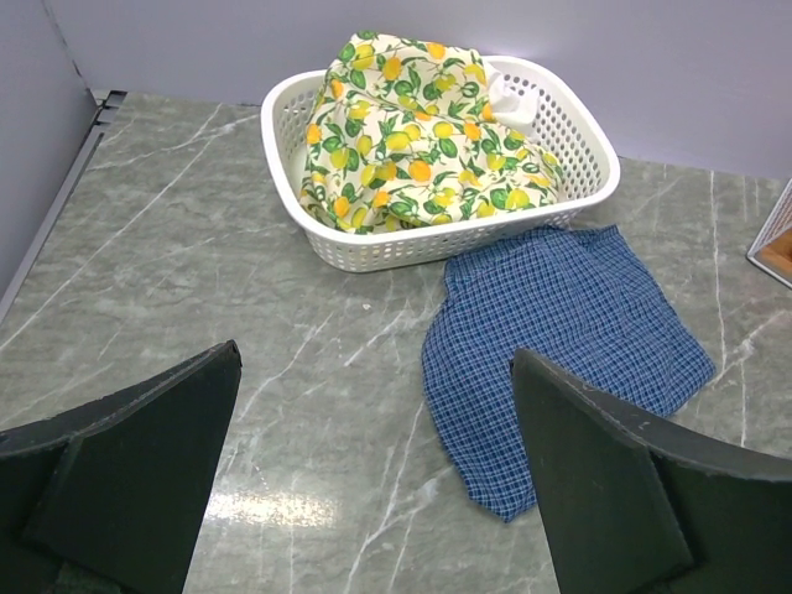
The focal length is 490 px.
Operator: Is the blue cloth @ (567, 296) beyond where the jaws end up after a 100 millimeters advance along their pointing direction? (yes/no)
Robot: Yes.
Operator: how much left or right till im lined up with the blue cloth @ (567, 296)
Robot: My estimate is 165 millimeters to the right.
